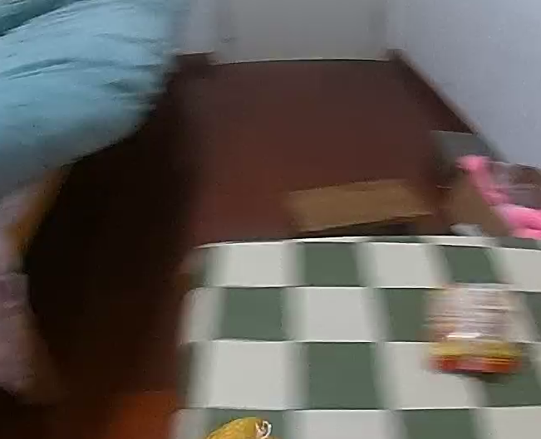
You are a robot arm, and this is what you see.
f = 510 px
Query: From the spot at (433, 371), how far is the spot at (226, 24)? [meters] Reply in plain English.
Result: About 2.44 metres.
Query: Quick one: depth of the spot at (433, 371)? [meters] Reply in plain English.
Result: Roughly 0.43 metres.
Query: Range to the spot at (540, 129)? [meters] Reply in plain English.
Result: Roughly 1.30 metres from the viewpoint.
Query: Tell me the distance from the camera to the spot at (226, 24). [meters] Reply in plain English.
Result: Looks like 2.54 metres.
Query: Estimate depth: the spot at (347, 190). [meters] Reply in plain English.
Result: Looks like 1.12 metres.
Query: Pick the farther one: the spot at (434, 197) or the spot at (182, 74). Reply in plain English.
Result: The spot at (182, 74), it's more distant.
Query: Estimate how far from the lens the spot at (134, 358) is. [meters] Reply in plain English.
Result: 1.00 metres, roughly.
